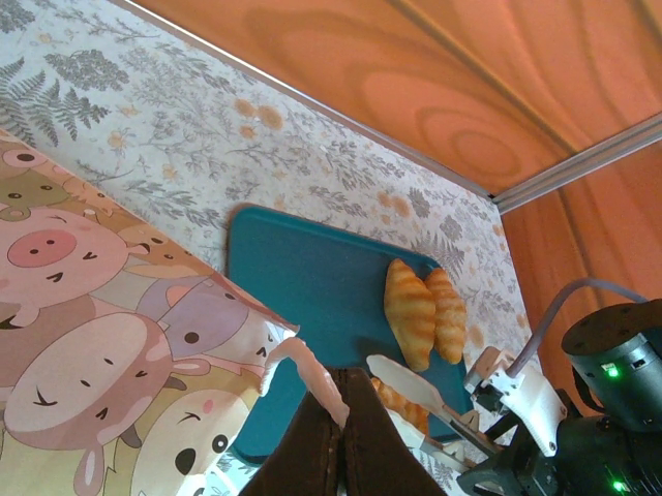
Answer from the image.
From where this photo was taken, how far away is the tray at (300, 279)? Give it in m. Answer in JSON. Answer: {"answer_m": 0.480}
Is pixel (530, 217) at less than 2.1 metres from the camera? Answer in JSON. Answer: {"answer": true}
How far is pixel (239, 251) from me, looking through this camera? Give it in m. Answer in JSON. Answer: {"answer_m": 0.442}
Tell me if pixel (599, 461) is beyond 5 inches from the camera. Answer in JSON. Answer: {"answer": true}
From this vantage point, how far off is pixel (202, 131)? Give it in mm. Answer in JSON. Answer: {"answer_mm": 476}
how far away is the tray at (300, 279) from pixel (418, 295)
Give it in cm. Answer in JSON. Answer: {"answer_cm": 16.1}
